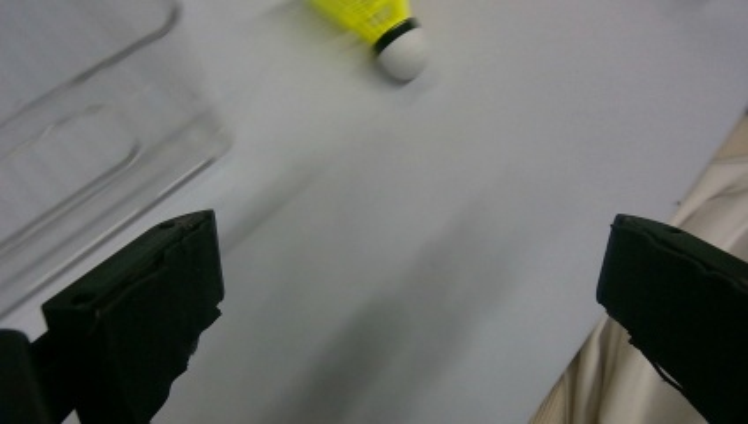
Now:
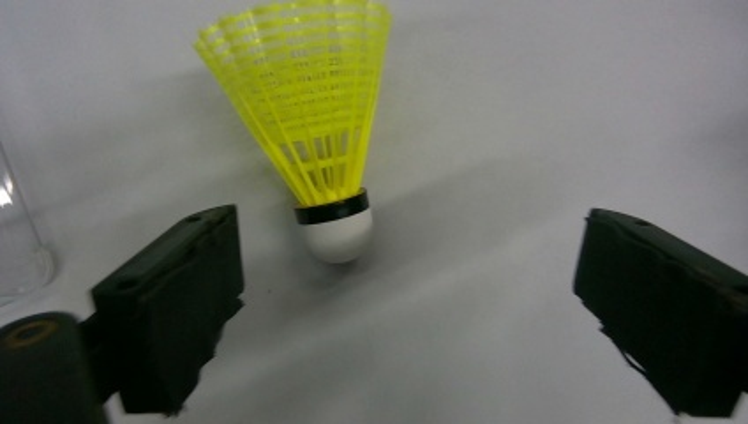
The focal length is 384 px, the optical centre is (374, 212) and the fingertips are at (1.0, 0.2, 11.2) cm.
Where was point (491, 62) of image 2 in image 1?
out of view
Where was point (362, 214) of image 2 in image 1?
[414, 31]
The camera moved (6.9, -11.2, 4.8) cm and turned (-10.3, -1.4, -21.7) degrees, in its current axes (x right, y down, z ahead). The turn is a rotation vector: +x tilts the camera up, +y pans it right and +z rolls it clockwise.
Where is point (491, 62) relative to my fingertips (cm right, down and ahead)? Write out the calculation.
In image 1: out of view, so can't triangulate
Depth ≈ 17.2 cm
Right of the camera = (x - centre x) · depth / focal length = (491 - 374) · 17.2 / 384 = 5.2 cm
Down from the camera = (y - centre y) · depth / focal length = (62 - 212) · 17.2 / 384 = -6.7 cm
From the fingertips = (right, down, depth) - fingertips = (5.2, -6.7, 17.2) - (1.0, 0.2, 11.2) = (4.2, -6.9, 6.0) cm
Between the fingers? no
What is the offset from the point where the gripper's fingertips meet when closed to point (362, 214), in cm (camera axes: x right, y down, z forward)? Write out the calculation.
In image 1: (414, 31)
Lens distortion: small
Without the rotation = (414, 31) rotated by (10.3, 1.4, 21.7) degrees = (513, -28)
Shift in y = -28 - 214 = -242 px
Pixels from centre = -28 - 212 = -240 px
Depth = (focal length · move down - pixels from centre · move ahead) / shift = (384 · (-11.2) - (-240) · 4.8) / (-242) = (-4300.8 - (-1152)) / (-242) = -3148.8 / (-242) = 13.0 cm
Right of the camera = (x - centre x) · depth / focal length = (362 - 374) · 13.0 / 384 = -0.4 cm
Down from the camera = (y - centre y) · depth / focal length = (214 - 212) · 13.0 / 384 = 0.1 cm
From the fingertips = (right, down, depth) - fingertips = (-0.4, 0.1, 13.0) - (1.0, 0.2, 11.2) = (-1.4, -0.1, 1.8) cm
Between the fingers? no
